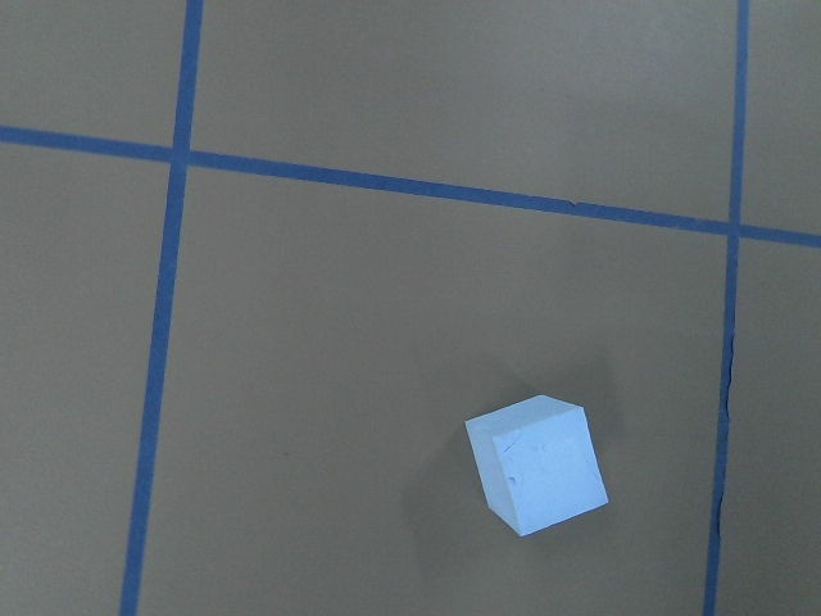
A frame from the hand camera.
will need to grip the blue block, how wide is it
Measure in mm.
73 mm
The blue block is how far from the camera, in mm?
352 mm
